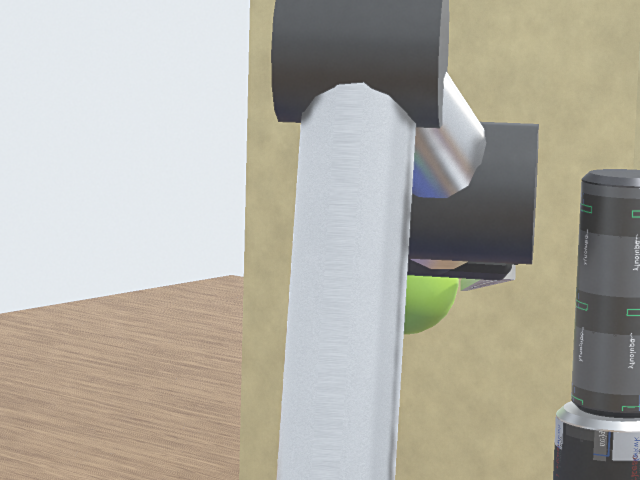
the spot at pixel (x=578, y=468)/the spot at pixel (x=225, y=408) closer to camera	The spot at pixel (x=578, y=468).
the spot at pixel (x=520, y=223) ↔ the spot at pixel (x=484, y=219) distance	2 centimeters.
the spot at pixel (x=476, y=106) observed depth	343 centimeters.
